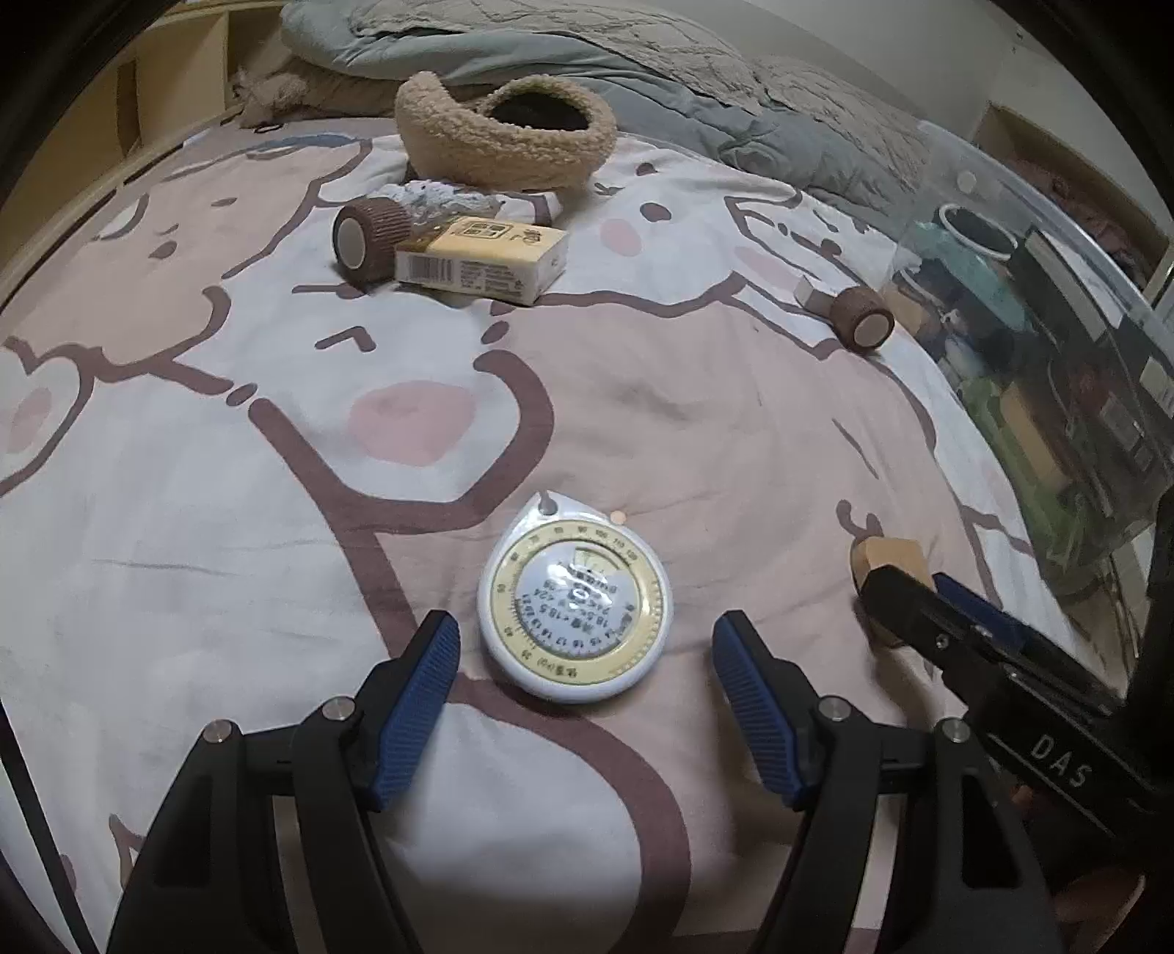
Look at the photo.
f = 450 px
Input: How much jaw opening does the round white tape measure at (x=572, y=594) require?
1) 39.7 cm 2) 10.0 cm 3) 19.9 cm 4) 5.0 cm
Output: 4
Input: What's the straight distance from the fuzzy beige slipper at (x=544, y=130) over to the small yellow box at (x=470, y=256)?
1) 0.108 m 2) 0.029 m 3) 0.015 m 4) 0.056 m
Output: 1
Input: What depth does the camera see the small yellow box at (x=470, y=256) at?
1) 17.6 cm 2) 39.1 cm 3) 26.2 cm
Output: 1
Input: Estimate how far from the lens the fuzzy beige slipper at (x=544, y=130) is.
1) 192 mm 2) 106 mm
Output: 1
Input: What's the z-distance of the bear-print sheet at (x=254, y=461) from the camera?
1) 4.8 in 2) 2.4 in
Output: 1
